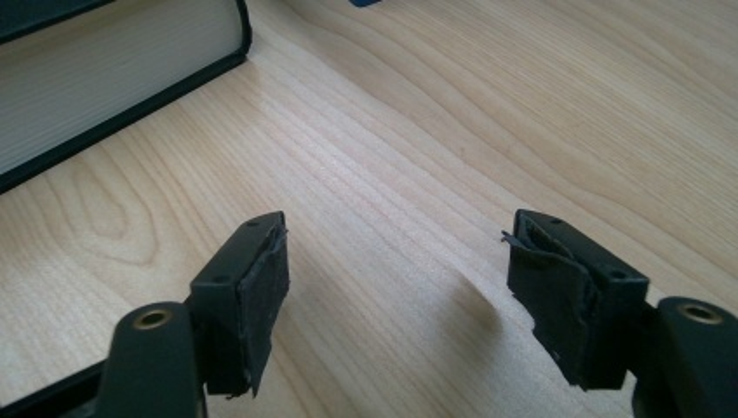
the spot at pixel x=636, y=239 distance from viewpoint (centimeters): 12.8
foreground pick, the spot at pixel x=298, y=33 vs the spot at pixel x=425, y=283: spot at pixel x=425, y=283
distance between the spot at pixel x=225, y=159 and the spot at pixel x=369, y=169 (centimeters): 5.0
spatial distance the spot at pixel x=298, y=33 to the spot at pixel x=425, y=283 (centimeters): 12.2
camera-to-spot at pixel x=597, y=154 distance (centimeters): 14.6
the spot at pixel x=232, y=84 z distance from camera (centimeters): 14.8
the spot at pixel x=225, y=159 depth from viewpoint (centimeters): 13.0
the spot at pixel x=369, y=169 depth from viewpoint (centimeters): 13.3
